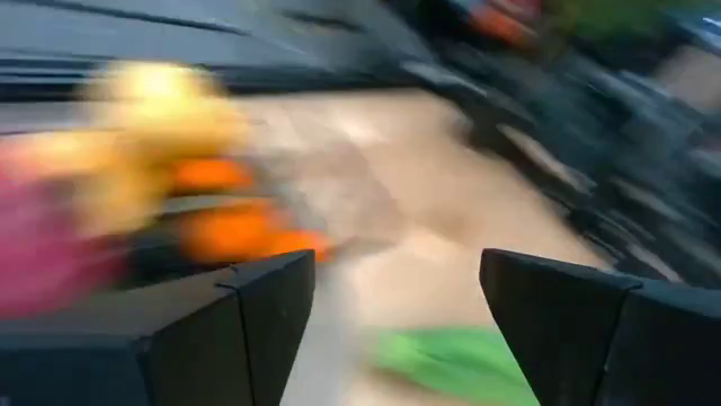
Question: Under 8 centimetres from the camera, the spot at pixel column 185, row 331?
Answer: Yes

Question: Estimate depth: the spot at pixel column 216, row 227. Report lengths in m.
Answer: 0.240 metres

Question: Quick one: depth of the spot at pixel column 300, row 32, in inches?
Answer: 27.9 inches

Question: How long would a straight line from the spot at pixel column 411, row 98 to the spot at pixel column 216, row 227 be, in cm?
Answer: 58.9 centimetres

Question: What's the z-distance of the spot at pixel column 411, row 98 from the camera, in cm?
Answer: 74.3 centimetres

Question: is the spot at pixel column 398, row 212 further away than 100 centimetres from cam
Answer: No

